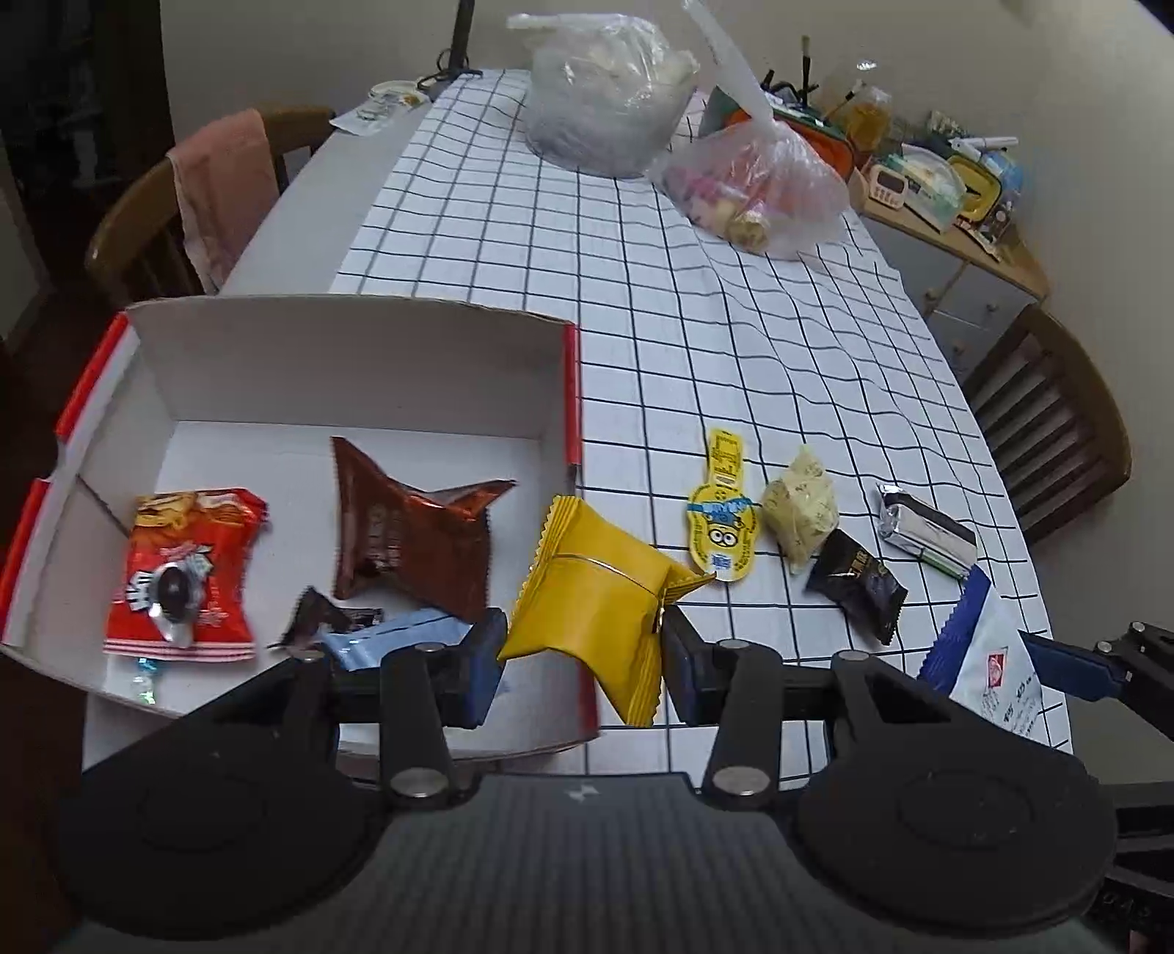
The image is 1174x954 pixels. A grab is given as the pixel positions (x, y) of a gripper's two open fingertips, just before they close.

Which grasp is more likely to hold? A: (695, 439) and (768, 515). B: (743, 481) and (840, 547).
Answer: B

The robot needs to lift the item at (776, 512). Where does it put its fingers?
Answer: [[752, 477], [836, 542]]

